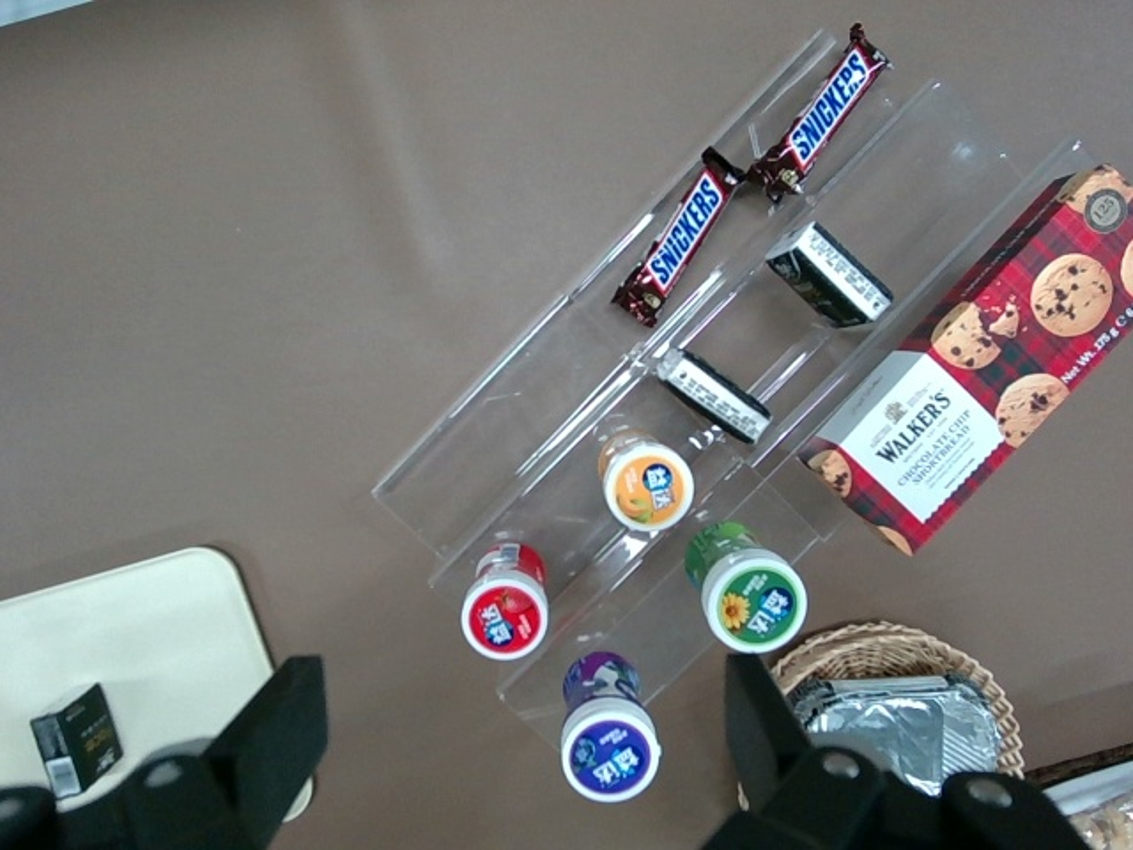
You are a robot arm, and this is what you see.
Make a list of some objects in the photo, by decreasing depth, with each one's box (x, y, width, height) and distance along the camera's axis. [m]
- clear plastic organizer tray: [499, 136, 597, 610], 0.592 m
- wicker basket: [772, 622, 251, 155], 0.579 m
- clear plastic organizer tray: [374, 30, 538, 538], 0.573 m
- clear plastic organizer tray: [377, 83, 641, 539], 0.569 m
- chocolate bar: [613, 147, 132, 181], 0.514 m
- chocolate bar: [747, 23, 143, 181], 0.504 m
- chocolate bar: [657, 349, 115, 95], 0.446 m
- small black box: [767, 221, 125, 107], 0.432 m

